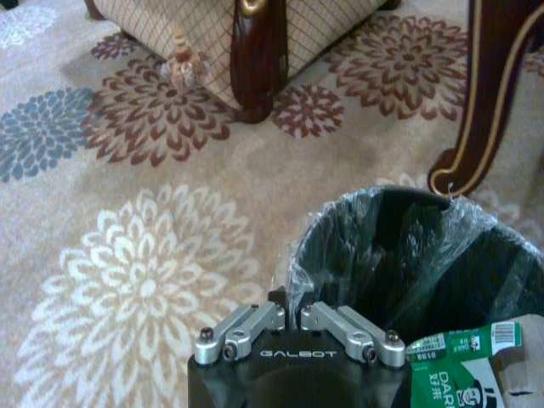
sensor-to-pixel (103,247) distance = 64.4 cm
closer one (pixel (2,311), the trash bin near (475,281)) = The trash bin near (475,281)
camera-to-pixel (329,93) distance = 93.5 cm
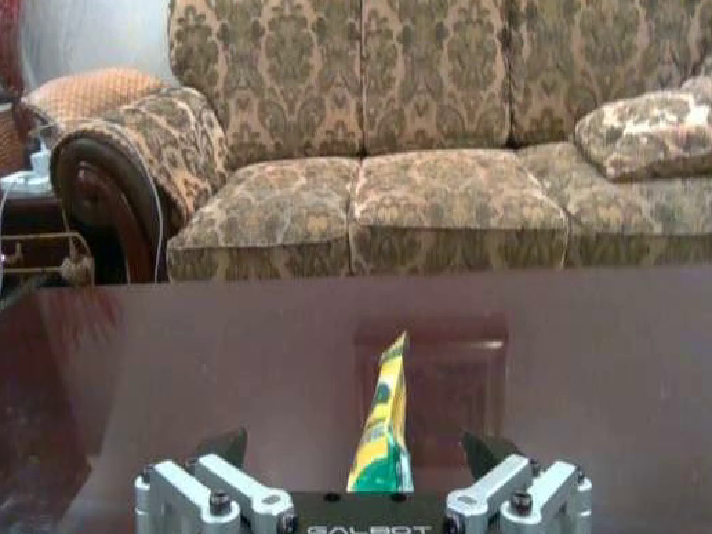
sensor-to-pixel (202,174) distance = 149.7 cm
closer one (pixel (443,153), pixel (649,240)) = Pixel (649,240)
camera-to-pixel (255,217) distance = 128.6 cm
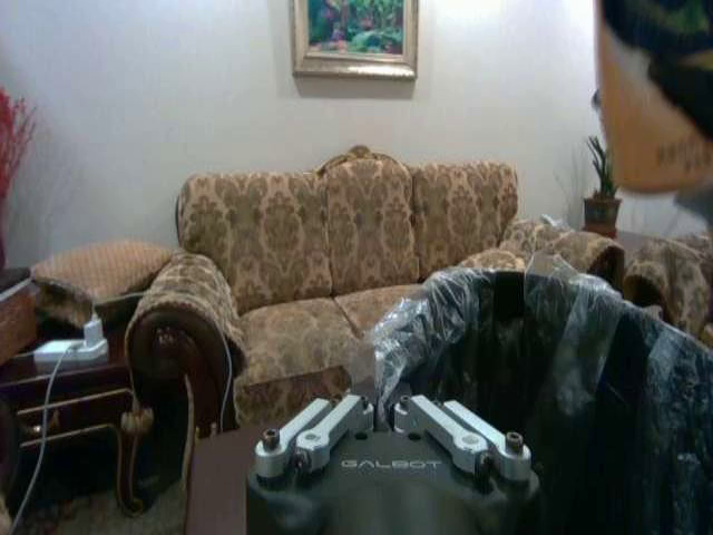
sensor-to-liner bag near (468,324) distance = 33.9 cm
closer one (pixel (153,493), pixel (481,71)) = Pixel (153,493)
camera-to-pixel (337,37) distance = 216.9 cm
